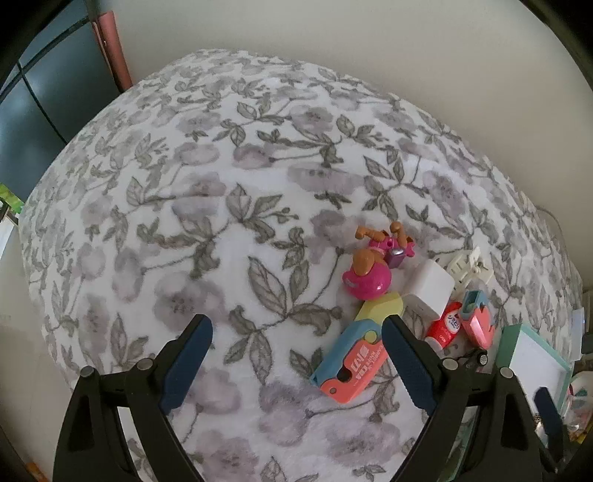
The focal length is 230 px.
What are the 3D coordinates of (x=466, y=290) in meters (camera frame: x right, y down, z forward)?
(0.181, 0.038, 0.190)

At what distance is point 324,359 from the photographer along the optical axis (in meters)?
0.177

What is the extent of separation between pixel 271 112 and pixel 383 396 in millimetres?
374

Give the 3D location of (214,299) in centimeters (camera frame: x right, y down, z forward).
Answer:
(-7.2, 3.9, 19.1)

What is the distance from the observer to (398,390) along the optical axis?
0.167 meters

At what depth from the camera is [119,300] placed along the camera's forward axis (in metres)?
0.183

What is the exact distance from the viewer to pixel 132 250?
0.667ft

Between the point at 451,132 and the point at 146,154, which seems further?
the point at 451,132

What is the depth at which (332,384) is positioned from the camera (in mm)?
152

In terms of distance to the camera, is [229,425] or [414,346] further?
[229,425]

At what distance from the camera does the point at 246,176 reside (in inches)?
8.98

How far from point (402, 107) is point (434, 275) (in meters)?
0.312

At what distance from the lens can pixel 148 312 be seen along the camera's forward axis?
0.597 feet

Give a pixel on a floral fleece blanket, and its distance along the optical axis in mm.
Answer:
[230,208], 221 mm

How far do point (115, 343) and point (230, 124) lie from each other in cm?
30.9

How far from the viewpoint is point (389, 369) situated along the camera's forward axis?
0.174 meters

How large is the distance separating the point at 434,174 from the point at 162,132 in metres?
0.399

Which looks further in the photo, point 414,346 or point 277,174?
point 277,174
